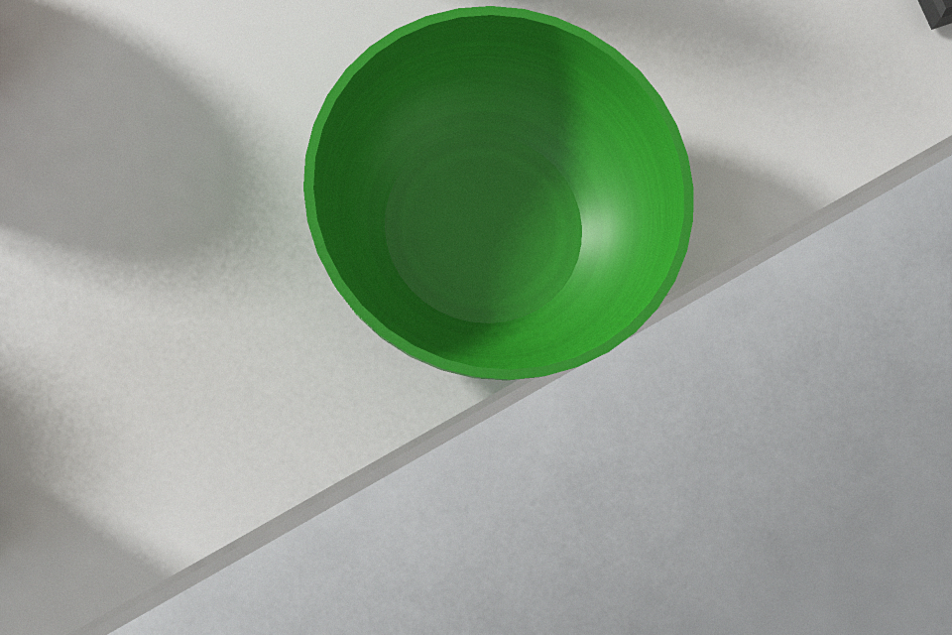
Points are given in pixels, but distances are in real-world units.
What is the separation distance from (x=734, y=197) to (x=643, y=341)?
2.249 ft

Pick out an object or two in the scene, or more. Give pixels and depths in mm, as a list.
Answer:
- bowl (498,192): 704 mm

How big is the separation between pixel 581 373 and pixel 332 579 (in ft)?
0.67

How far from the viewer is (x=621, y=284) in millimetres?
687

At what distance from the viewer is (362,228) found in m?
0.69

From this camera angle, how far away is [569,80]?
69.7cm

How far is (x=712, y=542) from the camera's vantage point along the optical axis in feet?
4.50

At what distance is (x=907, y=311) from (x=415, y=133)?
31.12 inches

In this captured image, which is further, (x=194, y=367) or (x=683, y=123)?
(x=683, y=123)

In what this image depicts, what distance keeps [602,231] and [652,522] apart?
27.20 inches

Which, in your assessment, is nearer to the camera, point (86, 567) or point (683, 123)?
point (86, 567)

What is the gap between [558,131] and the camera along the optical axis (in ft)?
2.32

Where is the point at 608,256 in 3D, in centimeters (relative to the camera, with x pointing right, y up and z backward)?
(4.1, 1.9, -69.6)

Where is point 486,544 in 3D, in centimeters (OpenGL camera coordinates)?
(0.6, -13.8, -135.3)

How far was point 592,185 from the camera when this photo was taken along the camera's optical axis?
704 mm

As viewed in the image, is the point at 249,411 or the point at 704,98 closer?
the point at 249,411

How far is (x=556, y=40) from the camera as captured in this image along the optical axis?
687mm

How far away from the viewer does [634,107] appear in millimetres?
688
